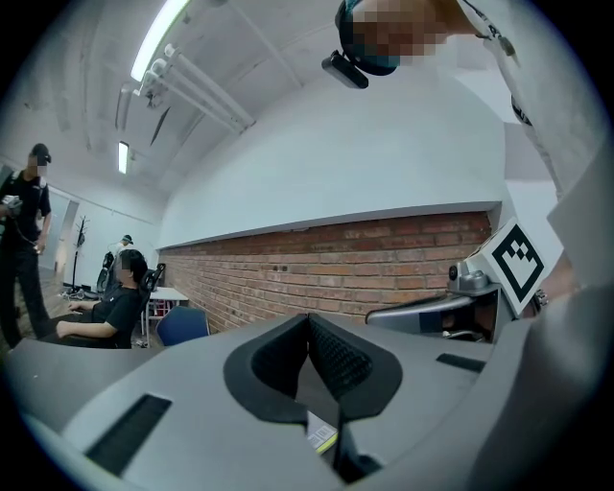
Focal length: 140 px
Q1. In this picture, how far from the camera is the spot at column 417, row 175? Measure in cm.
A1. 49.9 cm

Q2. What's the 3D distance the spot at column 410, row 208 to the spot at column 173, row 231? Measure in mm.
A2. 3172 mm

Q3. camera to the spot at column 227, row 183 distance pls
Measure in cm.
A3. 124.7 cm

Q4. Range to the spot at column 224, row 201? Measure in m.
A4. 1.176 m

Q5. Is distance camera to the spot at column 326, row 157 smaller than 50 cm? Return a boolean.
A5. false

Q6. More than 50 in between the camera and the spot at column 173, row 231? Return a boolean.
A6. true

